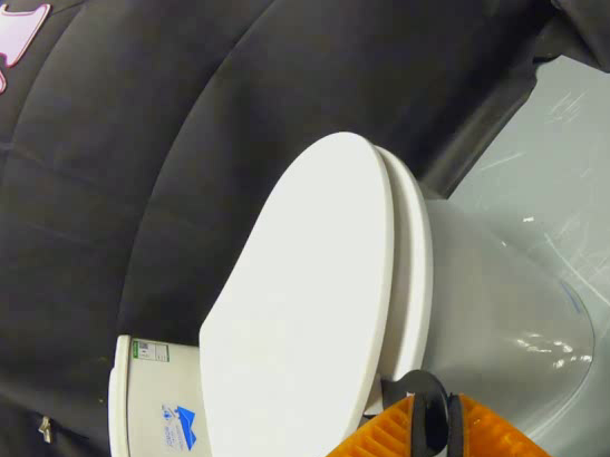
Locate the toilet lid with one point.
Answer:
(306, 317)

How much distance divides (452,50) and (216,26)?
1.467 feet

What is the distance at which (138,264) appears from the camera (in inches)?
29.16

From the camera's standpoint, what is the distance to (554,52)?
1.719 ft

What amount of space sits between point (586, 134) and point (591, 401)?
0.442 metres

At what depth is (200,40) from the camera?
0.546 meters

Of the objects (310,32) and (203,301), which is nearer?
(310,32)

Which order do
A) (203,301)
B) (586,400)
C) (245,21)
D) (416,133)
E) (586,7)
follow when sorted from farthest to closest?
(203,301), (416,133), (245,21), (586,7), (586,400)

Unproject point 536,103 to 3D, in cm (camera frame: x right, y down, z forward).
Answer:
(40.1, -28.2, 53.9)

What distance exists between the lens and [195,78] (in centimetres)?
58.1

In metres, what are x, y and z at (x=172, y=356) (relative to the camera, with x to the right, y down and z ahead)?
(-0.238, 0.226, 0.550)

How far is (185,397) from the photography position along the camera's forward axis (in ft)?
1.577

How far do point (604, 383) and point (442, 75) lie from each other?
26.09 inches

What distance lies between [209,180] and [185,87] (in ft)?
0.671

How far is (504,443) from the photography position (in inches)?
3.19

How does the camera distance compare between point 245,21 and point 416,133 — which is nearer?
point 245,21

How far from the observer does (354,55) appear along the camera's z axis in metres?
0.593

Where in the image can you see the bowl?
[506, 328]

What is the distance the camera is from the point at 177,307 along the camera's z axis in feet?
2.659
